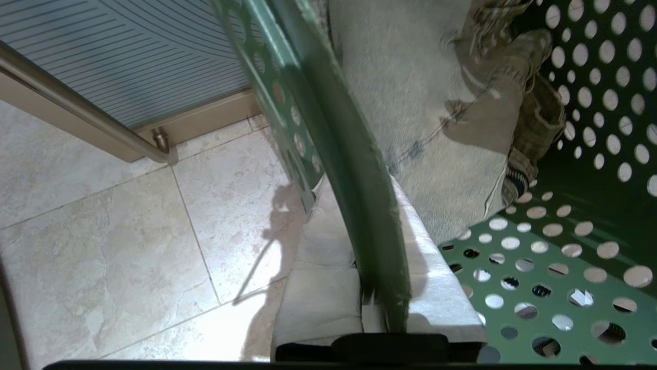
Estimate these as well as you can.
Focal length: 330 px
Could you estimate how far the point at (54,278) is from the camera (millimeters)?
Around 728 millimetres.
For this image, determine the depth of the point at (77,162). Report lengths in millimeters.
Around 782 millimetres.
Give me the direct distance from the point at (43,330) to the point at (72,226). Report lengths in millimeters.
Around 222 millimetres.
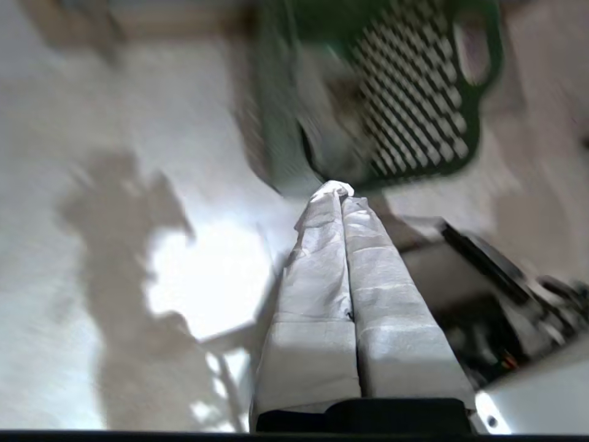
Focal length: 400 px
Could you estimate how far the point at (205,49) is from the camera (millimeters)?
Around 783 millimetres.
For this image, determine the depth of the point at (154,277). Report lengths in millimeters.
Around 704 millimetres.
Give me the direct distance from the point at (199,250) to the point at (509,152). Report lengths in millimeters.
Around 757 millimetres.
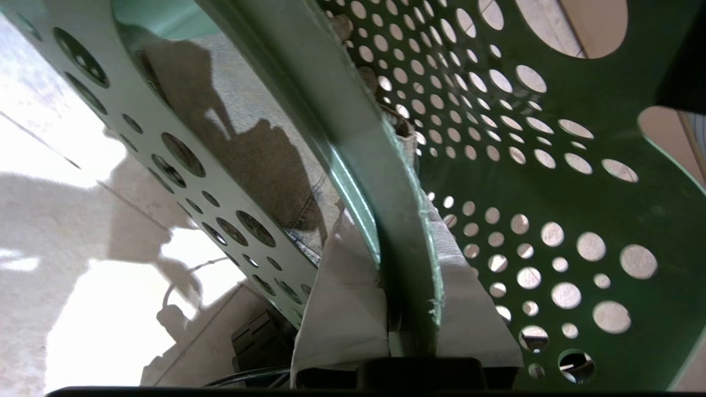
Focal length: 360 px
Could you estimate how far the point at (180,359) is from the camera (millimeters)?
Around 476 millimetres.
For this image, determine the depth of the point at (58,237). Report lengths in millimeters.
Around 412 millimetres.
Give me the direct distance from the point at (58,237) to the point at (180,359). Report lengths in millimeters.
Around 212 millimetres.
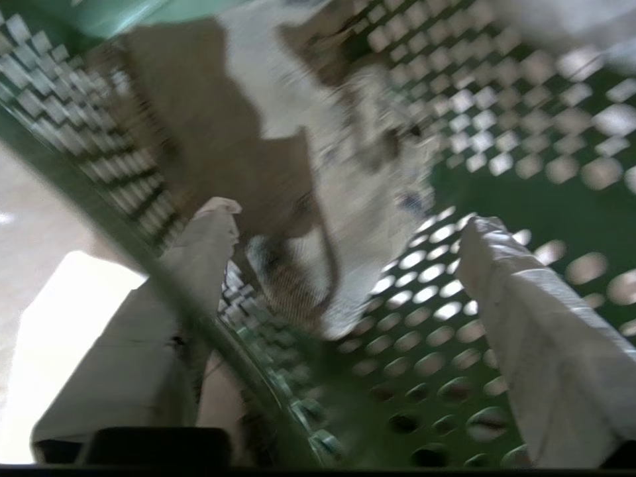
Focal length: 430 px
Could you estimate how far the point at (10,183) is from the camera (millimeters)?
Around 393 millimetres.
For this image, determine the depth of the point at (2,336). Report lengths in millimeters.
Around 407 millimetres.
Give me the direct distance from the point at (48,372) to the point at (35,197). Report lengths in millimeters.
Around 176 millimetres.
